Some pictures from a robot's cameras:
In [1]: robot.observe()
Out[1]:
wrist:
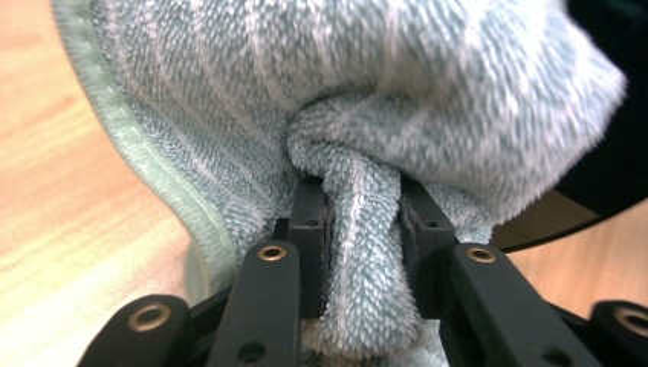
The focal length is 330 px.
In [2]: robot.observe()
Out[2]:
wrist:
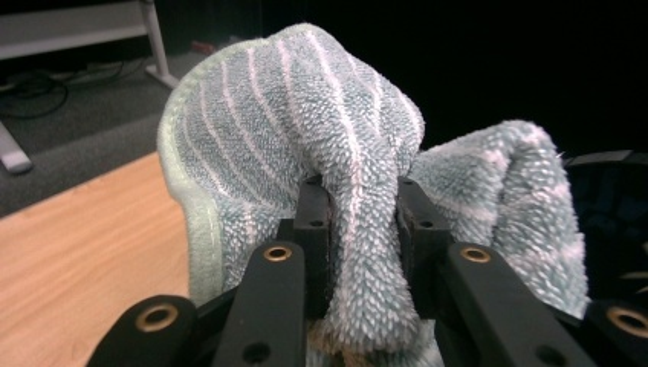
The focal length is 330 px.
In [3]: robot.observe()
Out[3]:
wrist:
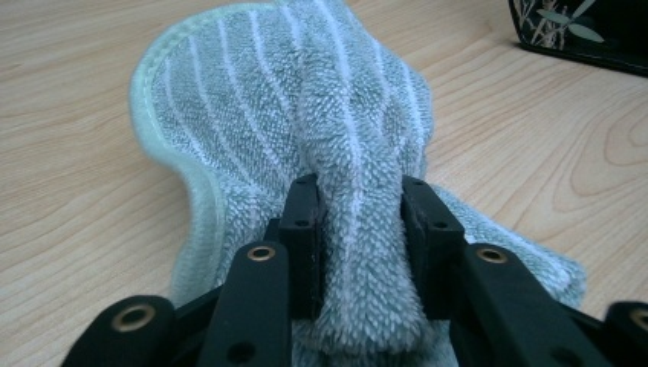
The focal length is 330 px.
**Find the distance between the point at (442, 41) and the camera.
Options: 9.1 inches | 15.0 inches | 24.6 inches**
9.1 inches

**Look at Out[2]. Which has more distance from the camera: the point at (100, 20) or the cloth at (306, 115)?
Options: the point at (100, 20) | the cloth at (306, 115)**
the point at (100, 20)

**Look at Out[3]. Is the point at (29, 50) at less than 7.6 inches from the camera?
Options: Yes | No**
No

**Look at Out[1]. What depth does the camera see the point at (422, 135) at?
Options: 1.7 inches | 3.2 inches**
3.2 inches

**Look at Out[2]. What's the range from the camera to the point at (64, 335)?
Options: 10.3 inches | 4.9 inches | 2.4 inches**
10.3 inches

